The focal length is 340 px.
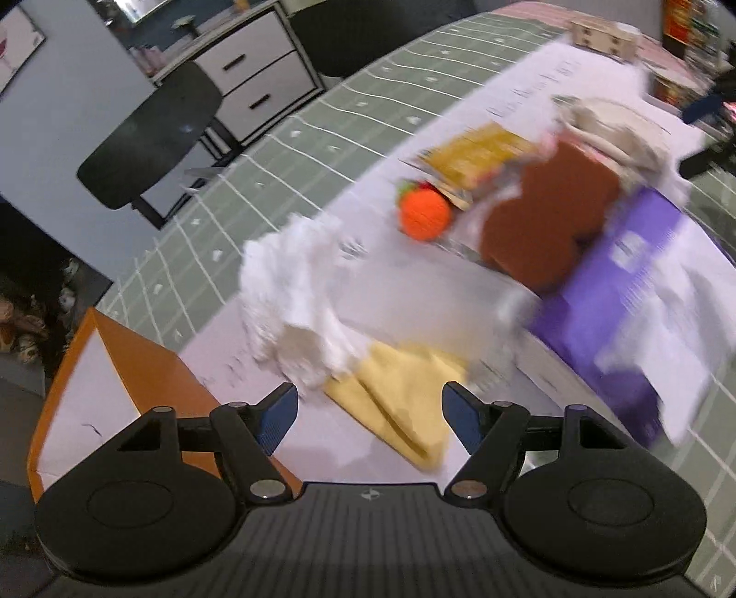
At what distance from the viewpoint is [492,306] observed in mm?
245

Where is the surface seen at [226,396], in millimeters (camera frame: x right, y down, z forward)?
(-132, 81, 286)

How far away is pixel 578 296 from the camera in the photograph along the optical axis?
0.15 meters

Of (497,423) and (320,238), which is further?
(320,238)

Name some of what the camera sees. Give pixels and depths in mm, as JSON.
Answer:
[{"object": "orange knitted ball", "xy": [423, 212], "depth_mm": 262}, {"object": "folded yellow cloth", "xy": [405, 391], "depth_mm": 227}, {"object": "orange box", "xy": [152, 368], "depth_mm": 240}, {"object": "purple tissue box", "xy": [629, 291], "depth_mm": 135}, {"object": "crumpled white cloth", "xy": [294, 294], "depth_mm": 213}]

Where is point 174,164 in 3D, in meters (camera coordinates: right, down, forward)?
(-0.497, -0.360, 0.710)

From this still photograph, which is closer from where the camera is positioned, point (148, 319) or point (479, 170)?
point (479, 170)

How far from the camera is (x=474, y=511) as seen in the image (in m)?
0.05

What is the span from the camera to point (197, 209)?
1.428 ft

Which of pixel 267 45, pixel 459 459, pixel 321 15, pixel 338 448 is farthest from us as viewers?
pixel 267 45

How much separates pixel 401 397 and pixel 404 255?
123mm

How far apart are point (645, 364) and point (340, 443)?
203 millimetres

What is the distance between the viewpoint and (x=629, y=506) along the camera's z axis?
43mm

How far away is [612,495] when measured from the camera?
0.05 m

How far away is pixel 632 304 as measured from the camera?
13.2 centimetres

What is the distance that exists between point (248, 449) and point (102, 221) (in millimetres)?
1968

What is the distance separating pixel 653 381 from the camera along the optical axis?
0.342 ft

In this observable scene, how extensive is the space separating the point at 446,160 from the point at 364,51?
433 mm
